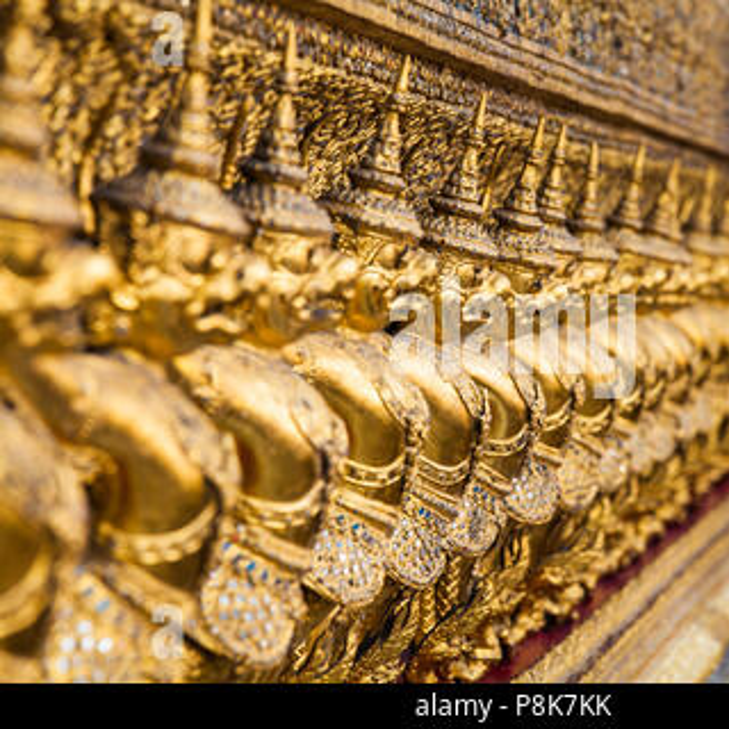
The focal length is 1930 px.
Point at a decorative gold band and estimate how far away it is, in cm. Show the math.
Pixel: (160, 541)
Edge pixels: (108, 550), (213, 529)
Span in the image = sqrt((213 - 108)**2 + (550 - 529)**2) = 107 px
Physical span ~ 9.9 cm
Depth = focal length * physical span / span in the image = 1930 * 9.9 / 107 = 178.6 cm
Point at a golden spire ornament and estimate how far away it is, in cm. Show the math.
Pixel: (281, 169)
Edge pixels: (283, 233), (290, 26)
Span in the image = sqrt((290 - 283)**2 + (233 - 26)**2) = 207 px
Physical span ~ 21.0 cm
Depth = focal length * physical span / span in the image = 1930 * 21.0 / 207 = 195.8 cm
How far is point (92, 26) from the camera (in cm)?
179.9
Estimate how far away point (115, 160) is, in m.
1.89
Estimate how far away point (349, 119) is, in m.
2.21
